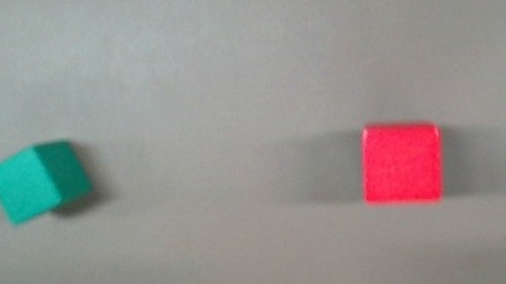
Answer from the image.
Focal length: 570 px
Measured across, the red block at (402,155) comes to 5.3 cm.
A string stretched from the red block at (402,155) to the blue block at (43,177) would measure 27.6 cm.
